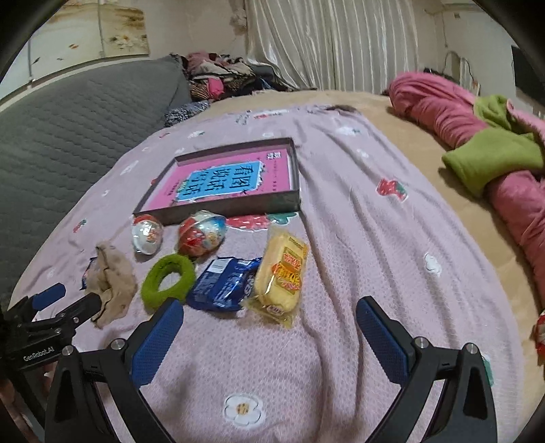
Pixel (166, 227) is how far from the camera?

33.3 centimeters.

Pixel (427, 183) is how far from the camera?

31.6 centimeters.

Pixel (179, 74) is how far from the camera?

119.5 centimeters.

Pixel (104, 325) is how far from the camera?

18.9 centimeters.

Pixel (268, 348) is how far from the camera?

16.6 centimeters.

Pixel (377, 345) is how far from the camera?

7.9 centimeters.

